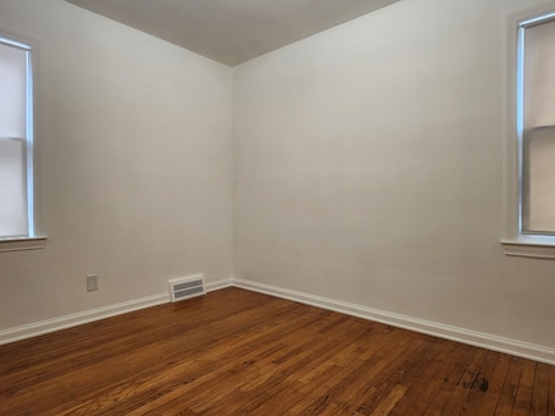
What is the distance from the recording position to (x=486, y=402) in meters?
1.86

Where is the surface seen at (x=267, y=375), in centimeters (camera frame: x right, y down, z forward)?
(-7, 100, 206)

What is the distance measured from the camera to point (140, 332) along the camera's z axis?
267cm

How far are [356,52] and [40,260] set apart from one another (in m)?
3.20

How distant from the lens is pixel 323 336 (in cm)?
267

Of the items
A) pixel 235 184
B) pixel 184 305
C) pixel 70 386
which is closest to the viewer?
pixel 70 386

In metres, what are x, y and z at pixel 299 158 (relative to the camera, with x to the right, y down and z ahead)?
(0.22, -0.51, 3.57)

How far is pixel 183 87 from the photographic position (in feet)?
11.9

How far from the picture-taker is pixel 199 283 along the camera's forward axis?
3.76 meters

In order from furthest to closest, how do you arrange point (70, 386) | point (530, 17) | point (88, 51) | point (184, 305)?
point (184, 305) > point (88, 51) > point (530, 17) > point (70, 386)

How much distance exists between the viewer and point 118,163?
3.07 meters

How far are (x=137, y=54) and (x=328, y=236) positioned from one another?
2549 millimetres

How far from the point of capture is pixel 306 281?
3526mm

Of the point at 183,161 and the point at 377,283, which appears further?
the point at 183,161

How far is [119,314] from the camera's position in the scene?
3.07 metres

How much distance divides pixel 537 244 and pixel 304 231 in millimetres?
1874

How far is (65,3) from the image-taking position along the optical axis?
270 centimetres

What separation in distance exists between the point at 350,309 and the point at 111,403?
2.11 m

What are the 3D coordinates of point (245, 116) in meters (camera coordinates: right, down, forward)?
(-0.39, -1.08, 4.02)

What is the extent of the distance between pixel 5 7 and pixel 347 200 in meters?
3.10

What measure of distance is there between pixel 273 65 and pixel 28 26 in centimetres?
224

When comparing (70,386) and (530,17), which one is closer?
(70,386)

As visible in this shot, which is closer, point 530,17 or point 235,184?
point 530,17
